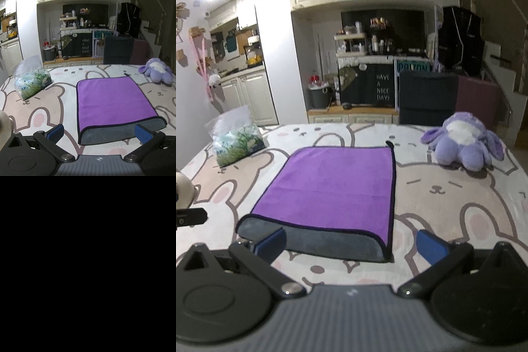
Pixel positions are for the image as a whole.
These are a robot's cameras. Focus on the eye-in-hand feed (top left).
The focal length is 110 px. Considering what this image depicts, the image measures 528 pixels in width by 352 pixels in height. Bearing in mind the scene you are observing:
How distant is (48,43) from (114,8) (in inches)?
58.56

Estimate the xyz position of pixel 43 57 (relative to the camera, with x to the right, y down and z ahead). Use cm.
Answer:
(-91.6, -62.4, 203.6)

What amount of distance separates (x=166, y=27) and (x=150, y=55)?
1.084 m

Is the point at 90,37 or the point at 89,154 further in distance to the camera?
the point at 90,37

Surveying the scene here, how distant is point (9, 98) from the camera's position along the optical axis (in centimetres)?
44.5

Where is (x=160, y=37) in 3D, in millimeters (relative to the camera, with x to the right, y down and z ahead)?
(1651, -1243, 1962)

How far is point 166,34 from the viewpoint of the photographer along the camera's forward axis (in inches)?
83.22

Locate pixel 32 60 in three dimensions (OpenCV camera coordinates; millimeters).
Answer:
(-252, -127, 440)

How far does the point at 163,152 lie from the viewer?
0.158 feet

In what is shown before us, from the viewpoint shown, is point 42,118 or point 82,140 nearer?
point 82,140

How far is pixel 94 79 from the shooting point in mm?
538

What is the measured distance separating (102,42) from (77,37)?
0.471 metres

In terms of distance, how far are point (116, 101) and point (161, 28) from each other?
7.945ft

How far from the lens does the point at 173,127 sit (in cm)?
28.6

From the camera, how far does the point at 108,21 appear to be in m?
2.057

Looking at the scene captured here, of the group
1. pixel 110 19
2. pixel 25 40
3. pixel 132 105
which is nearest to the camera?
pixel 132 105

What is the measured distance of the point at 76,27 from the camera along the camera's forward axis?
1.843 m

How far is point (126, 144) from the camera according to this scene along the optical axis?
26.4cm

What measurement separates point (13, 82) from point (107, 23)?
7.297ft

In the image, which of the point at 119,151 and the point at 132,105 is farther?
the point at 132,105

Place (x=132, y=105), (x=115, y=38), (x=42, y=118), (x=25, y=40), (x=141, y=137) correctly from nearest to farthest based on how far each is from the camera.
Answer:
(x=141, y=137), (x=42, y=118), (x=132, y=105), (x=115, y=38), (x=25, y=40)

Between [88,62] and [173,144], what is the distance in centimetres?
217.1

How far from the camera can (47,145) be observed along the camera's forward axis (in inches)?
2.81
